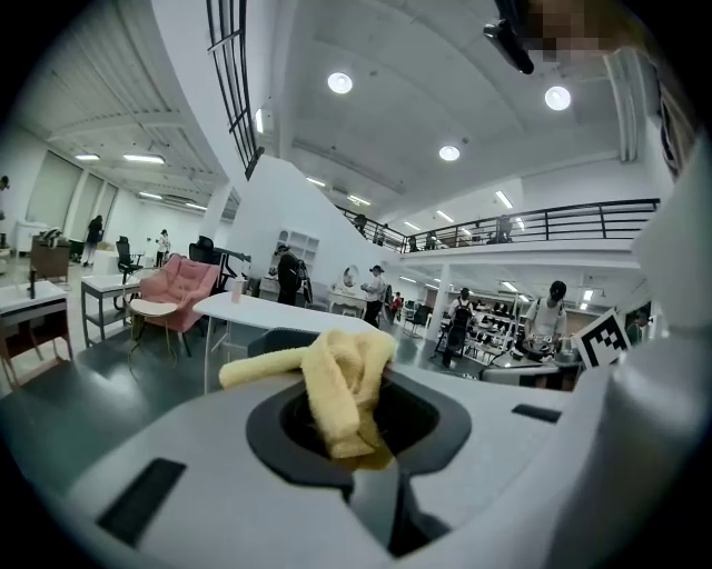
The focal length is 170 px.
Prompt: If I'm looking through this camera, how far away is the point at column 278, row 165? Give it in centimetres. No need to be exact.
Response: 352 cm

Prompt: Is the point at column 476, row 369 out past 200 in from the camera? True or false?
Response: false

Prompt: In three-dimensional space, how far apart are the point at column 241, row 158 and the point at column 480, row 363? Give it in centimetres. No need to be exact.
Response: 706 cm

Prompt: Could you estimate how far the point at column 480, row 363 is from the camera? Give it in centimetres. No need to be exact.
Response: 315 cm

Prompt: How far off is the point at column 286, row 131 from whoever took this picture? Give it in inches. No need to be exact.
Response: 167 in

